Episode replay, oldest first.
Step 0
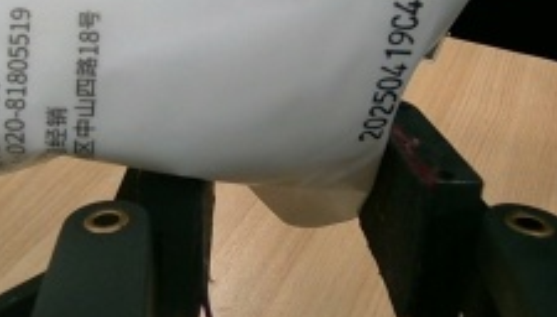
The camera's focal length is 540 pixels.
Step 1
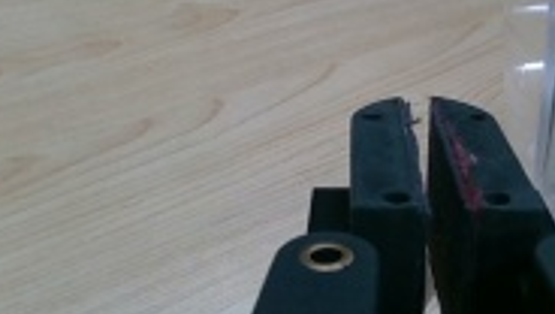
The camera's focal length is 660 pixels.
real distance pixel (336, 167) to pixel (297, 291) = 8.2 inches.
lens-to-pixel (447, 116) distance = 3.9 inches.
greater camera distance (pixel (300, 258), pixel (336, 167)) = Pixel (336, 167).
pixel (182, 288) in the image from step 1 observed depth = 8.8 inches.
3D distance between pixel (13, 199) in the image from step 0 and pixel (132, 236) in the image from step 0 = 7.2 inches.
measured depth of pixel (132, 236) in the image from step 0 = 2.5 inches.
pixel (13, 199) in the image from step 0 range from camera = 8.7 inches.
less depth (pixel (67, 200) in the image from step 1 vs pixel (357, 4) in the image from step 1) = Pixel (67, 200) in the image from step 1.
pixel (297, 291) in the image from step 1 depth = 2.6 inches.
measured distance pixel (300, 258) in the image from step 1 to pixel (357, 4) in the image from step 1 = 12.6 inches.
